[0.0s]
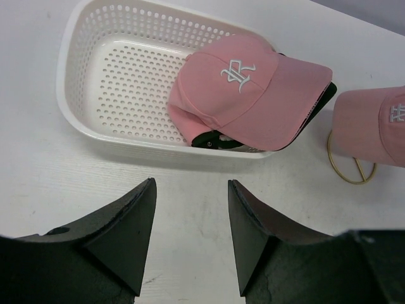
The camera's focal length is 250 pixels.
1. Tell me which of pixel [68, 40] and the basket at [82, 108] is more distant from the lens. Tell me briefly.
It would be the basket at [82, 108].
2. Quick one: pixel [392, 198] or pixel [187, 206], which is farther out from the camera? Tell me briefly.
I'd go with pixel [392, 198].
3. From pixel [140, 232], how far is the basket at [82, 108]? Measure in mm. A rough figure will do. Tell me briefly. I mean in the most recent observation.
Roughly 338 mm.
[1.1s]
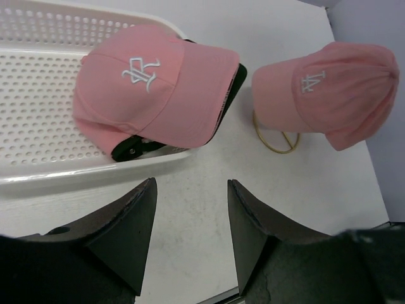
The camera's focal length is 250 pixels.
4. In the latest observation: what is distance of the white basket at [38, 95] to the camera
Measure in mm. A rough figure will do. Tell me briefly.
Around 372 mm.
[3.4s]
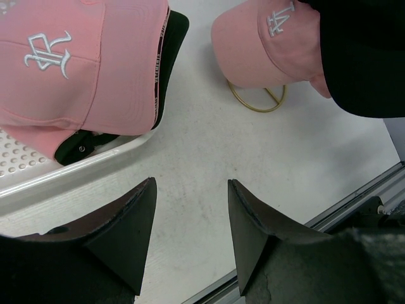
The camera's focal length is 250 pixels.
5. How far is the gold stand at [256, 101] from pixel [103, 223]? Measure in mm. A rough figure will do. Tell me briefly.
About 460 mm apart.
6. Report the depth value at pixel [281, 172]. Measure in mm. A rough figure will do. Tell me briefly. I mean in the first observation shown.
498 mm from the camera.
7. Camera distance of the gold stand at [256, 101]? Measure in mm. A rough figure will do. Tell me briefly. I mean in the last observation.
The gold stand at [256, 101] sits about 500 mm away.
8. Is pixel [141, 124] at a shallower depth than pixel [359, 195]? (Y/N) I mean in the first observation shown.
Y.
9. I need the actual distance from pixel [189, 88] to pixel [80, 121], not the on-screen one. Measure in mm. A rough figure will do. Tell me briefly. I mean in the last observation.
It comes to 204 mm.
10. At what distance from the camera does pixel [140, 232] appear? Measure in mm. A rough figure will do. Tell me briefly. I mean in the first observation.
111 mm.
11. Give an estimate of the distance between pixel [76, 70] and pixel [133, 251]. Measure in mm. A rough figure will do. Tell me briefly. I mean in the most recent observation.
Close to 224 mm.
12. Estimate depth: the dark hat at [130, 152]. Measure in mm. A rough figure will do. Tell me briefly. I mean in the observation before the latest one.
That's 397 mm.
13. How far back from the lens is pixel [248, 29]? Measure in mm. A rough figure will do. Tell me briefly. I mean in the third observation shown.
358 mm or so.
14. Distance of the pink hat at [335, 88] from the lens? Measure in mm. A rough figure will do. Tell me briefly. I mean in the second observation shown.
Close to 392 mm.
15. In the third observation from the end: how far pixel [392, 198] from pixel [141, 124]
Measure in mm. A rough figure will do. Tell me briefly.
Close to 591 mm.
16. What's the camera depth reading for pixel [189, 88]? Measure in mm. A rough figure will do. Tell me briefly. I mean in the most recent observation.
The camera is 448 mm from pixel [189, 88].
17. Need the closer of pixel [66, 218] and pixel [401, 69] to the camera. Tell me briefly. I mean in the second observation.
Pixel [66, 218], I think.
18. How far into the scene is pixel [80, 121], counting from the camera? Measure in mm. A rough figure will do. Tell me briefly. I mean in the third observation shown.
Roughly 313 mm from the viewpoint.
